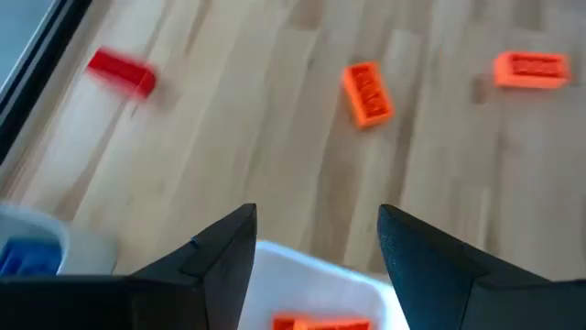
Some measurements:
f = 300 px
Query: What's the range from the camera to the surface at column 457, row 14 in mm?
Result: 362 millimetres
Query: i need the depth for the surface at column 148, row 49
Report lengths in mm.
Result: 342 millimetres
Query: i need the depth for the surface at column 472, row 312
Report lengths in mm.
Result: 61 millimetres
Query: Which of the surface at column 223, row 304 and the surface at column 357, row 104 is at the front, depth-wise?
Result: the surface at column 223, row 304
